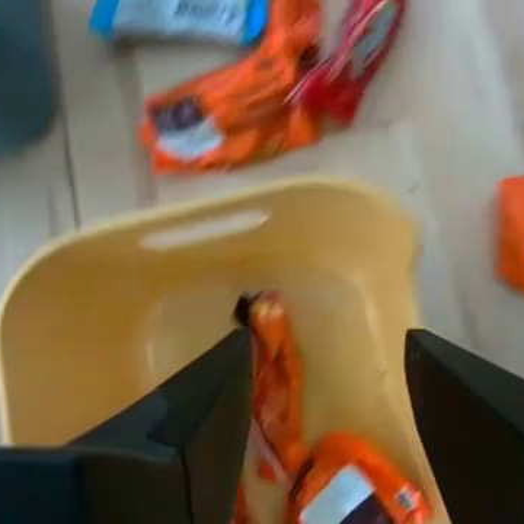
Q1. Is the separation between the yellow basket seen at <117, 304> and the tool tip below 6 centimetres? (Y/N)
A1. N

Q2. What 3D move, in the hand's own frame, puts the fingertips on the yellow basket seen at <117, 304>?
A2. left 8.3 centimetres, then down 2.8 centimetres, then forward 8.5 centimetres

